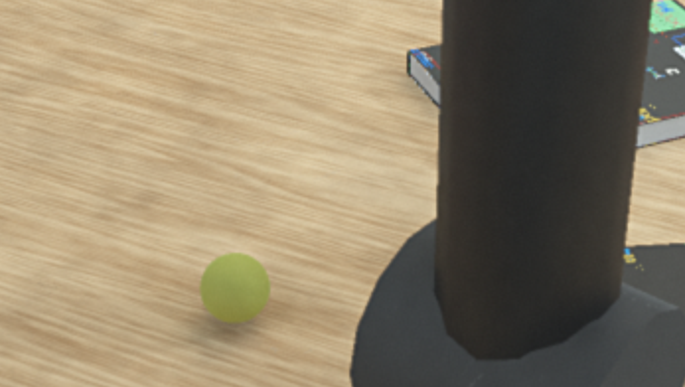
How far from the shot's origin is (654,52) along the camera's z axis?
1.065 m

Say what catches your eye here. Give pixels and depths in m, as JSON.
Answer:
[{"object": "ball", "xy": [235, 287], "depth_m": 0.813}]

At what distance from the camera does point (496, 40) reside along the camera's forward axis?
45.5cm

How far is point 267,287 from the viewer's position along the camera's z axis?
826 millimetres

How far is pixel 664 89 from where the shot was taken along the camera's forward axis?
101.9 cm

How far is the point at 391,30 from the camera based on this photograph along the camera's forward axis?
114.0 cm

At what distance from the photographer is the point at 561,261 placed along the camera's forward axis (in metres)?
0.497

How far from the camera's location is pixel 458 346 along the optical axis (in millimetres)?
533

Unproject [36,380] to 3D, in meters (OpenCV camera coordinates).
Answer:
(-0.165, 0.101, 0.800)

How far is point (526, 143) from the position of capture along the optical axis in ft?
1.545

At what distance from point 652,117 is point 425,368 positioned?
1.630 ft

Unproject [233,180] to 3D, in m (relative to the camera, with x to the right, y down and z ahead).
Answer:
(-0.071, -0.009, 0.962)
